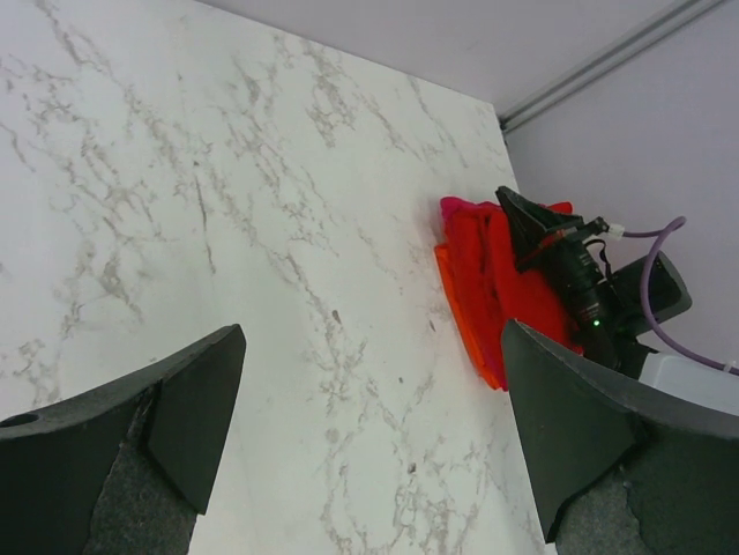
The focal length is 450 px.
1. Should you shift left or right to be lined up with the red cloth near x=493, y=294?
right
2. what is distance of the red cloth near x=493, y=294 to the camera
about 19.5 inches
